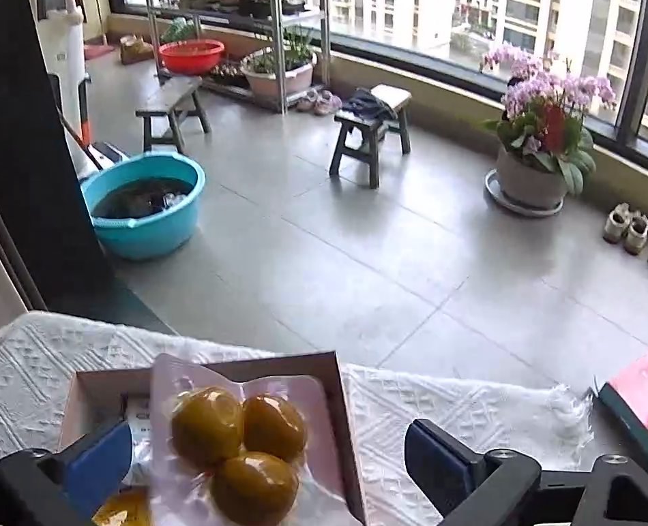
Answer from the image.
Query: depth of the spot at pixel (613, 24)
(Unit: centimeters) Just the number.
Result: 139.0
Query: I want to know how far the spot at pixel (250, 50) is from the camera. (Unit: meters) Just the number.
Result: 2.389
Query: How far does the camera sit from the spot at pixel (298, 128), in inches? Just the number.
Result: 78.5
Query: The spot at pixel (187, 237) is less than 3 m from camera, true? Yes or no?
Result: yes
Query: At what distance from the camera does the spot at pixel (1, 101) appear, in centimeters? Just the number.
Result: 81.6
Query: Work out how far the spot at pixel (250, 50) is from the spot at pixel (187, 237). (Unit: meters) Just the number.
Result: 1.406
